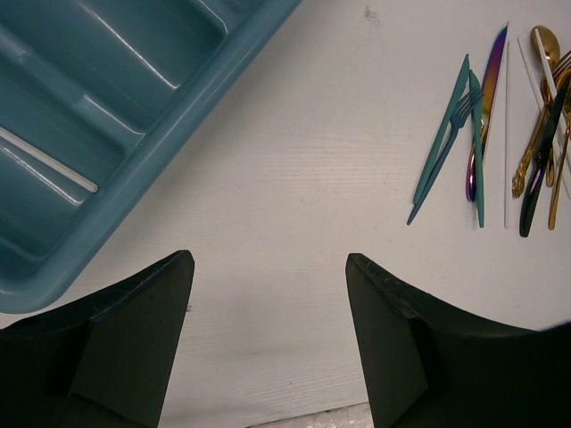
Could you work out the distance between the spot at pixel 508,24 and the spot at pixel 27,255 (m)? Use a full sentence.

In the real scene, the spot at pixel 508,24 and the spot at pixel 27,255 are separated by 0.553 m, point to point.

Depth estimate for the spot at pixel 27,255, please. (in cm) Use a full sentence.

In camera coordinates, the spot at pixel 27,255 has a depth of 23.9 cm.

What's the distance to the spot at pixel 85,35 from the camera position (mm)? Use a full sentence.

In camera coordinates, the spot at pixel 85,35 has a depth of 275 mm.

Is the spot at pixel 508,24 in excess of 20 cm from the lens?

Yes

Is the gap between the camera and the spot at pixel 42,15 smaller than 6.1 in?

No

